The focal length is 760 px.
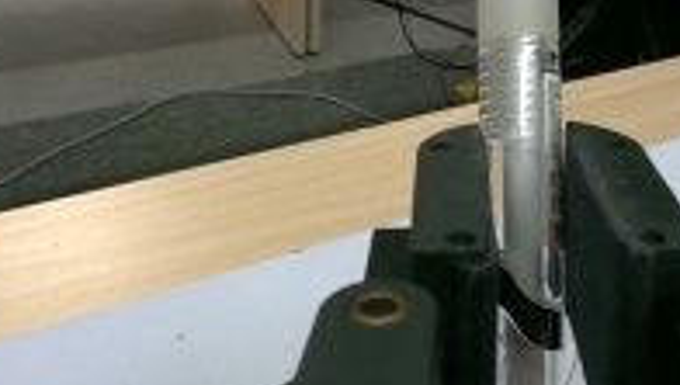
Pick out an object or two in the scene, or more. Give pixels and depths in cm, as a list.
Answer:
- pen [515,32]: 9.0 cm

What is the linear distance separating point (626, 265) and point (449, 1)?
1.982 m

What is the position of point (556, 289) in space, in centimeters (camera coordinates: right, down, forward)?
(2.5, 1.1, 8.7)

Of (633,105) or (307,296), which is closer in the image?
(307,296)

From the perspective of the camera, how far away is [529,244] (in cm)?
8.7

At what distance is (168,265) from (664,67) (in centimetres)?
35.9

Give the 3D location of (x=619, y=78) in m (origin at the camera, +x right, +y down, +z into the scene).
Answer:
(0.193, -0.079, 0.496)

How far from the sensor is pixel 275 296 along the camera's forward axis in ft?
1.042

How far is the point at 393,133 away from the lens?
0.442m

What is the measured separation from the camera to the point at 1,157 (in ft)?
4.783

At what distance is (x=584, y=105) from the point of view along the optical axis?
0.470 meters

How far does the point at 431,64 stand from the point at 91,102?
0.738 meters

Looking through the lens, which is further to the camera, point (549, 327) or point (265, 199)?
point (265, 199)

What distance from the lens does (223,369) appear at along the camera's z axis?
29.0cm

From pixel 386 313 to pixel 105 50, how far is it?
1803 mm

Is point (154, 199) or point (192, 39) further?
point (192, 39)

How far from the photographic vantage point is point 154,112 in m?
1.578

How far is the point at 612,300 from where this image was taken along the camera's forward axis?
72 millimetres
